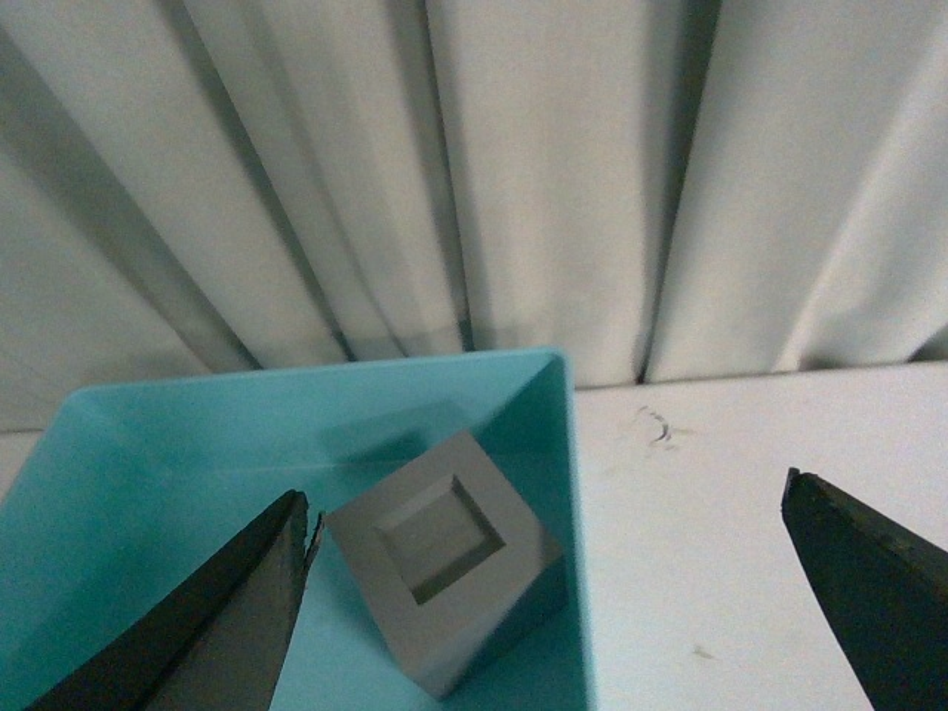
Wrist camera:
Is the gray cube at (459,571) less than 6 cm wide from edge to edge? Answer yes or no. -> No.
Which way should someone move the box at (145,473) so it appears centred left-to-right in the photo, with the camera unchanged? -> Right.
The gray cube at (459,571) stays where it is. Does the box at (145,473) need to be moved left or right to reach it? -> Right.
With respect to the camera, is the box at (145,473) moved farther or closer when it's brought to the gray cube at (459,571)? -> Closer.
